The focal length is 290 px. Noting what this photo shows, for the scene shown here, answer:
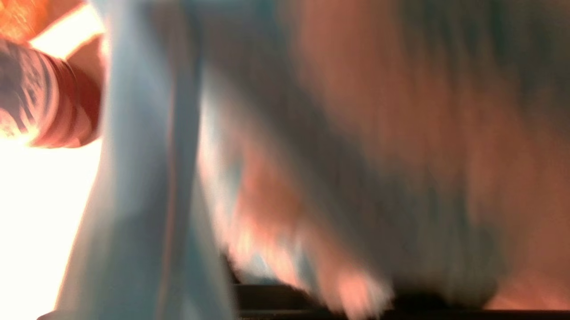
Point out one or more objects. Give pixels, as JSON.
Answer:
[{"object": "cloth", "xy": [147, 178]}]

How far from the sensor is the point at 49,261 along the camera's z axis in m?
0.227

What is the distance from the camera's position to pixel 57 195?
0.750 feet

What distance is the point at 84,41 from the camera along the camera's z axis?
22.7 cm

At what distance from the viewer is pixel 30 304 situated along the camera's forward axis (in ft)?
0.748

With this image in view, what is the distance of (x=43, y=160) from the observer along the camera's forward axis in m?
0.232

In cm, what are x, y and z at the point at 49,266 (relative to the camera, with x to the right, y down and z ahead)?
(-18.8, 8.4, 22.7)

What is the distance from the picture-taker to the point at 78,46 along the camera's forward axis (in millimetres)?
227

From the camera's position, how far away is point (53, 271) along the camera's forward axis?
0.744ft

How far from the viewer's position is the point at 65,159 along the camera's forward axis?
0.751ft

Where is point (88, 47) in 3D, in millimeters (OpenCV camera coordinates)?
(-156, -89, 226)
